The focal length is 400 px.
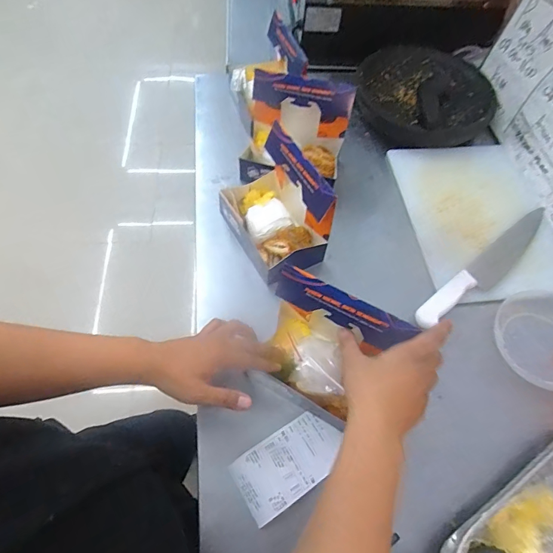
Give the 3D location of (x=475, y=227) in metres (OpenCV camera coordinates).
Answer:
(0.356, -0.088, 0.717)

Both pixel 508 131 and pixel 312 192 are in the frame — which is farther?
pixel 508 131

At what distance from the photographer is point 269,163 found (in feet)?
2.362

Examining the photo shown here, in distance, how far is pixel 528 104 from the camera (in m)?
0.773

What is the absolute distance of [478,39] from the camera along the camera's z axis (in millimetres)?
967

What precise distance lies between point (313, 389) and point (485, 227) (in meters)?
0.447

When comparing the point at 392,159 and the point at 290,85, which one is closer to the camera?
the point at 290,85

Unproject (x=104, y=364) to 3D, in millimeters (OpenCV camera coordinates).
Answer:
(-187, 96, 437)

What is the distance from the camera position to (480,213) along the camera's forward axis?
2.413ft

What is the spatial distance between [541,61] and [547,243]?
0.345 metres

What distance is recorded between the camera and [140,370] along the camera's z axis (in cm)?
44.9

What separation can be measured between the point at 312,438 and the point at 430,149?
605mm

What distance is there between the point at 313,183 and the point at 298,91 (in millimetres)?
214

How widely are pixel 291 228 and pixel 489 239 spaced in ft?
1.162

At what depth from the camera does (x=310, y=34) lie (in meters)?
0.925

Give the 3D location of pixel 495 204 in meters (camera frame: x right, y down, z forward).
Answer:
(0.411, -0.135, 0.751)

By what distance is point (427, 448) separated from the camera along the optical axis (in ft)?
2.229

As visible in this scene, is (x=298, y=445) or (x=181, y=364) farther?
(x=298, y=445)

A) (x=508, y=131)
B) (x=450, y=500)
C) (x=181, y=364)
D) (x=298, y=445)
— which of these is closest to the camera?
(x=181, y=364)

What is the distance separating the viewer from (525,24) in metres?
0.777

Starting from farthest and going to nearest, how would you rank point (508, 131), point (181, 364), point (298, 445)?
1. point (508, 131)
2. point (298, 445)
3. point (181, 364)

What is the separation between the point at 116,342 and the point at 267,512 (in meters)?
0.268

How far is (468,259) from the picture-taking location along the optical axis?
0.676 metres
